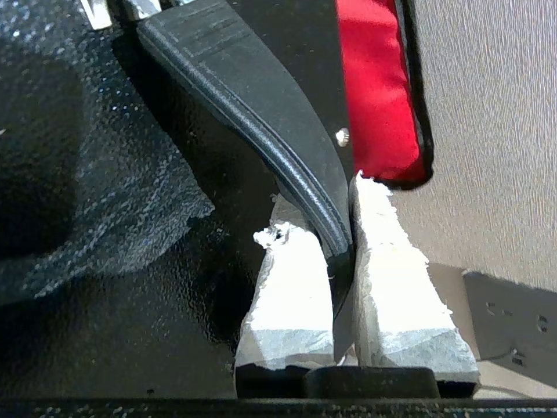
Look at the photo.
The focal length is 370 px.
Give me the difference in range between the point at (x=440, y=214) and the point at (x=512, y=173), the first being farther. Tell me briefly. Looks like 6.6 centimetres.
Give me the difference in range between the point at (x=502, y=284) and the point at (x=473, y=187), the first being farther. Tell me briefly. Looks like 5.5 centimetres.
Give me the difference in range between the point at (x=546, y=187) and the point at (x=552, y=116), the first being farther. Tell me briefly. Looks like 3.3 centimetres.
Say the depth of the point at (x=452, y=47). Tell me briefly. About 22.0 centimetres from the camera.
Distance between the point at (x=552, y=116) and the point at (x=473, y=187) please
Tell me briefly. Close to 7.9 centimetres.
